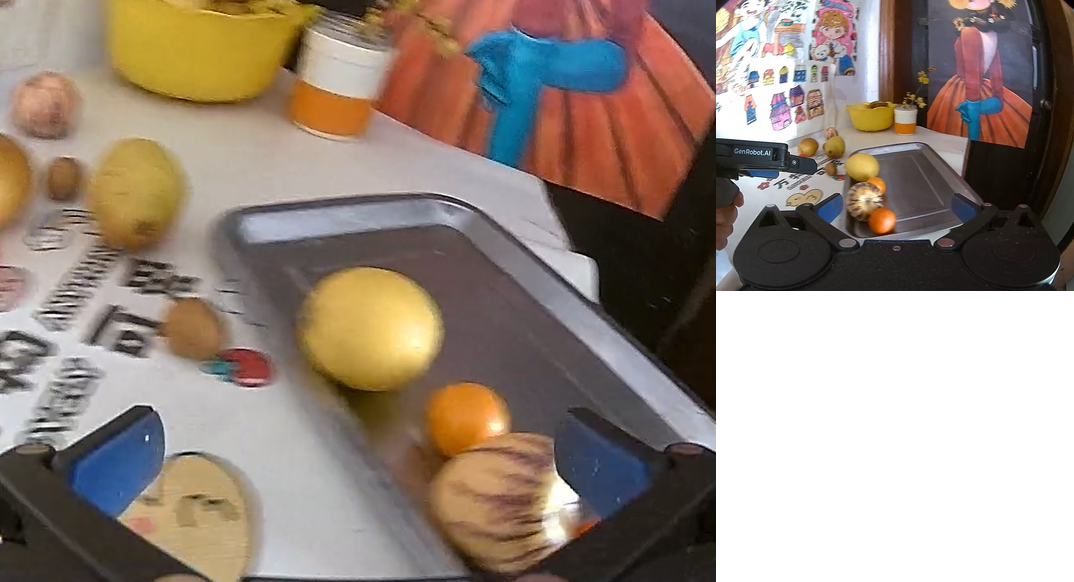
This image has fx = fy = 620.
Can you estimate how far the kiwi near (192, 328) is from the steel tray near (338, 209)? [cm] Tell me briefly. -> I get 16.3 centimeters.
Give me the range from the camera to the purple-striped melon near (492, 505). [cm] Tell me briefly. -> The camera is 19.1 centimeters from the purple-striped melon near (492, 505).
Is the steel tray near (338, 209) or the big yellow fruit near (369, 340) the nearer one? Tell me briefly. -> Pretty sure it's the big yellow fruit.
Which is closest to the camera between point (272, 11) and the kiwi near (192, 328)? Tell me briefly. -> The kiwi near (192, 328) is closer to the camera.
As seen in the photo, which lies farther from the camera: point (530, 496) or point (427, 331)? Tell me briefly. -> Point (427, 331) sits farther back.
Is point (237, 107) nearer to the camera than point (136, 276), or the other way round? Tell me briefly. -> It looks like point (136, 276) is nearer.
Depth of point (313, 513) from the viewer? [cm] Tell me briefly. -> Somewhere near 21.3 centimeters.
Would point (148, 313) be more than 50 centimeters from the camera in this shot? -> no
